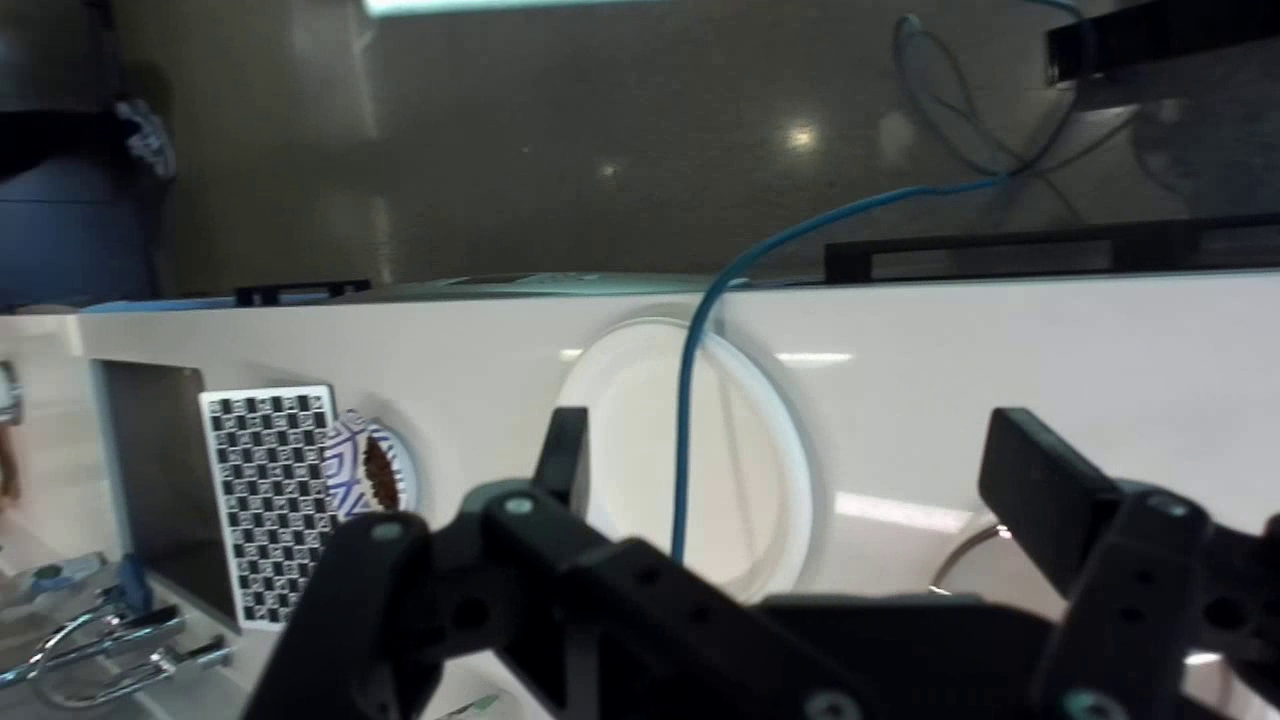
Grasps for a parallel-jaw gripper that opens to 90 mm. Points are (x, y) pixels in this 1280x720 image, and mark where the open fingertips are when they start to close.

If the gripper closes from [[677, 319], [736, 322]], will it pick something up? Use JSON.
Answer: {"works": false, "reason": "off_balance"}

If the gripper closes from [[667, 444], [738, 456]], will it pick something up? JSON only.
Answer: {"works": true}

